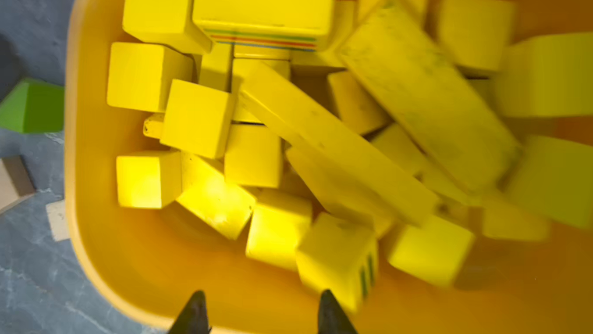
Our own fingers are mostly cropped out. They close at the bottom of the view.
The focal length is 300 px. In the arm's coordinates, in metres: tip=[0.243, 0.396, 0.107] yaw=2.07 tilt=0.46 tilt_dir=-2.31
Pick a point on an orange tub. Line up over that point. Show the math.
Orange tub: pixel (556, 322)
Going straight down, the gripper lands at: (280, 241)
Error right in the picture ~ 0.123 m
Error up in the picture ~ -0.024 m
Picture right, in the arm's axes = (cos(yaw), sin(yaw)) = (cos(2.07), sin(2.07)) = (-0.479, 0.878)
Picture up, in the arm's axes = (-sin(yaw), cos(yaw)) = (-0.878, -0.479)
Move = error right * picture right + error up * picture up = 0.123 * (-0.479, 0.878) + (-0.024) * (-0.878, -0.479) = (-0.038, 0.119) m
Target = tip + move = (0.243, 0.396) + (-0.038, 0.119) = (0.205, 0.515) m
Distance to move = sqrt((-0.038)**2 + 0.119**2) = 0.125 m
Already lined up (within 0.02 m)? 0.125 >= 0.02, so no
